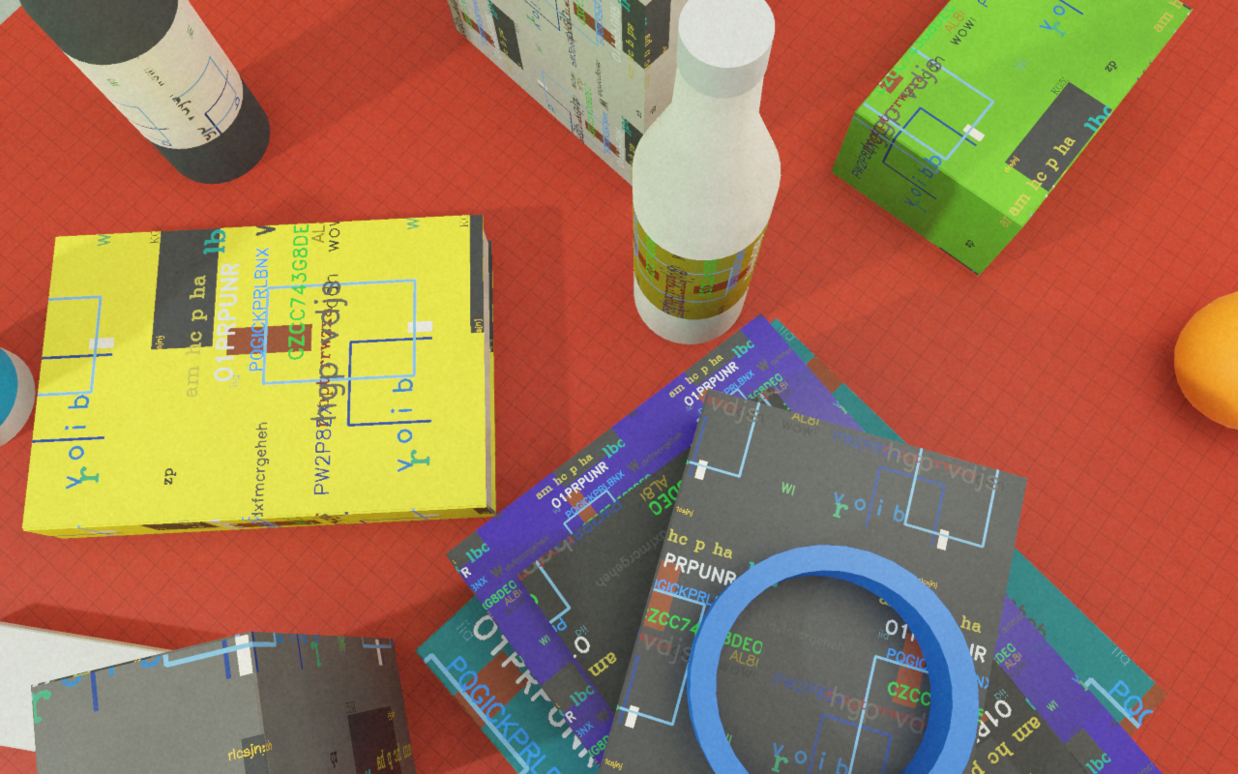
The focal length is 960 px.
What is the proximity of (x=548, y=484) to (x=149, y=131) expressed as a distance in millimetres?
288

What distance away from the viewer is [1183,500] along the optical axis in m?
0.489

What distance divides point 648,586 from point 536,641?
0.050 m

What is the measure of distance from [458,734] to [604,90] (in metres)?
0.320

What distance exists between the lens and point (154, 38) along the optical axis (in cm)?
43.4

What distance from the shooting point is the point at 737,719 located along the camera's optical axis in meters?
0.332

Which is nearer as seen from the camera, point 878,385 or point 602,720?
point 602,720

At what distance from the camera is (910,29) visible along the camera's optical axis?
56.4 cm

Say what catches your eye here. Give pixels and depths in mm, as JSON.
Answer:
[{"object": "bottle", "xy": [705, 175], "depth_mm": 356}, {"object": "box", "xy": [996, 112], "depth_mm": 477}]

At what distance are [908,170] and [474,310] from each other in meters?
0.231

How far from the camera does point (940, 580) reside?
0.343 m

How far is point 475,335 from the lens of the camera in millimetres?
484

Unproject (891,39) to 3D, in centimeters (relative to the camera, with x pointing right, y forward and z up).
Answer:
(15.9, 56.2, 20.3)

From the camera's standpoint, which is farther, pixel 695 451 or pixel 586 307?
pixel 586 307

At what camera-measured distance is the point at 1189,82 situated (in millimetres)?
551

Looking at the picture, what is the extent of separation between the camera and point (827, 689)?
0.334 m

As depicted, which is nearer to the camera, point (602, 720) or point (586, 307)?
point (602, 720)

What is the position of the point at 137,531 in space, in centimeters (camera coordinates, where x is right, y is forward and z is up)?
(-24.1, 48.4, -7.3)
